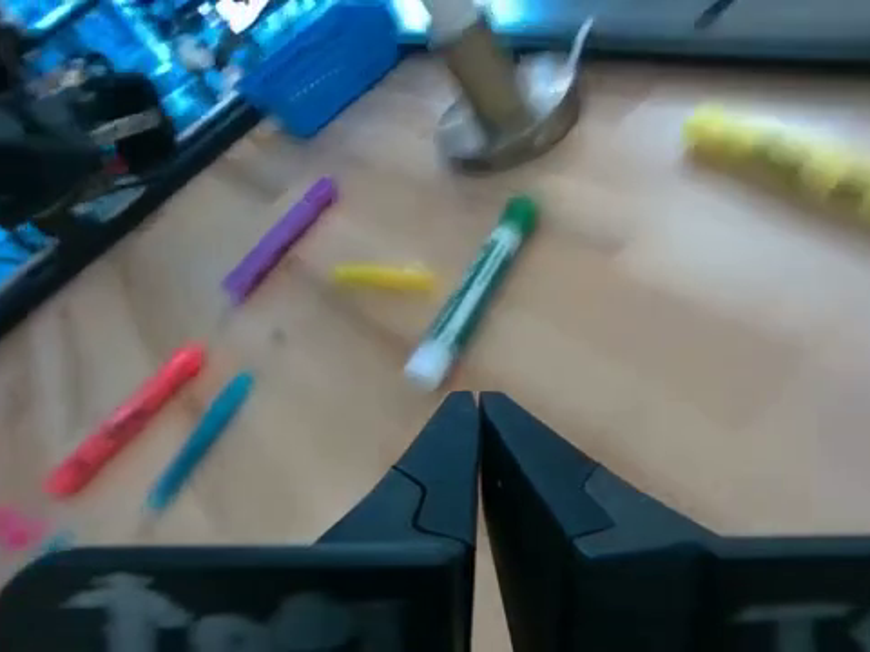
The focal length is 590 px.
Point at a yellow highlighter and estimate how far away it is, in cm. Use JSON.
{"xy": [865, 183], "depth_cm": 22.1}
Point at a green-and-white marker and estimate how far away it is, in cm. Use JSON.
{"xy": [452, 328], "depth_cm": 27.8}
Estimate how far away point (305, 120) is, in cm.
55.5
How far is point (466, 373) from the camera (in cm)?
27.7
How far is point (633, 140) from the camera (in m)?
0.331
